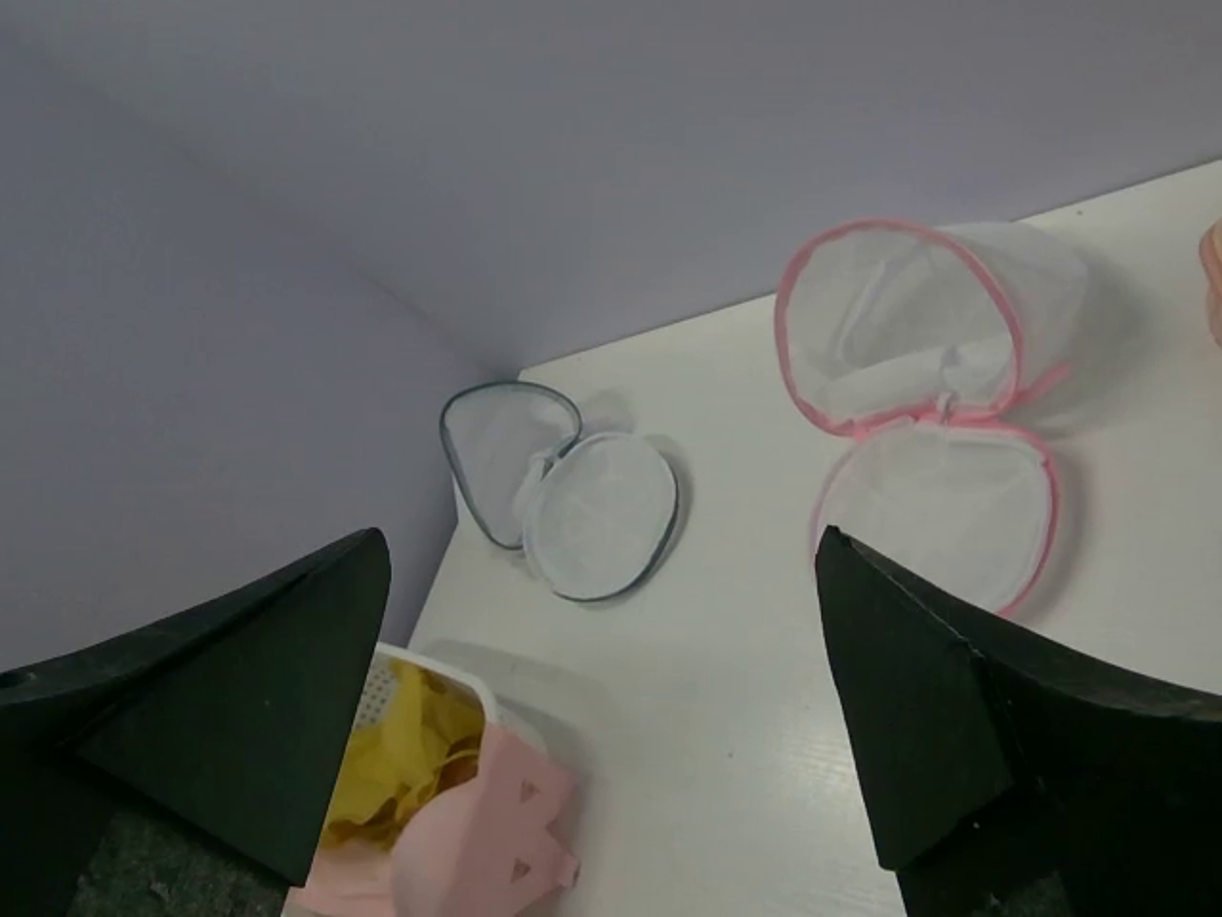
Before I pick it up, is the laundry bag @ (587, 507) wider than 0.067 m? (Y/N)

Y.

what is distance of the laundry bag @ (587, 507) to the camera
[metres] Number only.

0.715

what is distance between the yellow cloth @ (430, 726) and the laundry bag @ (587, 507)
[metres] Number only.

0.237

